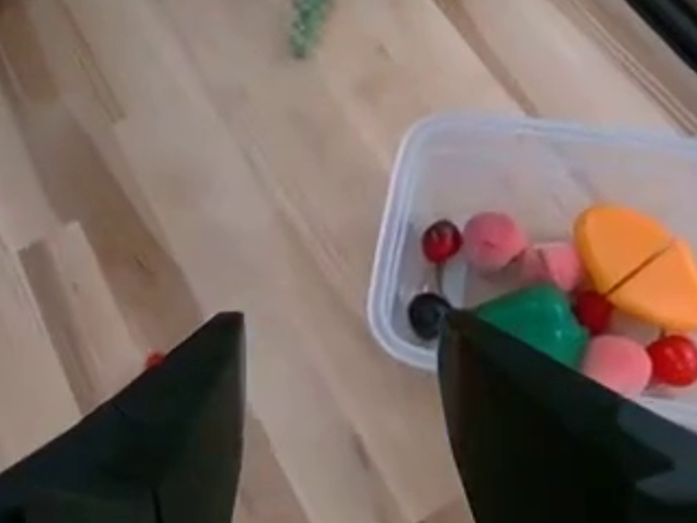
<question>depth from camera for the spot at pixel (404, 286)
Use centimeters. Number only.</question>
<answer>40.1</answer>
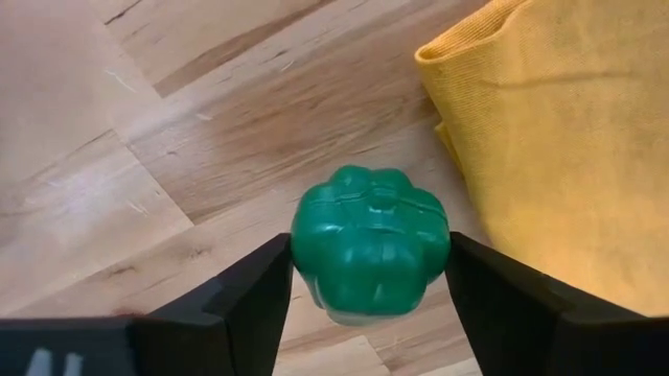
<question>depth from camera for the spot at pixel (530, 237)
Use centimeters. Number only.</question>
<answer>11.9</answer>
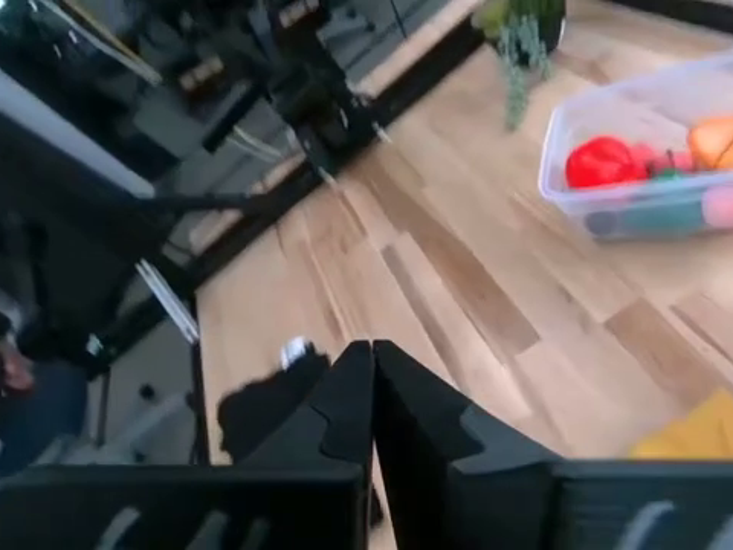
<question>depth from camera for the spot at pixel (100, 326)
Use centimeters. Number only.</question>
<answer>89.8</answer>
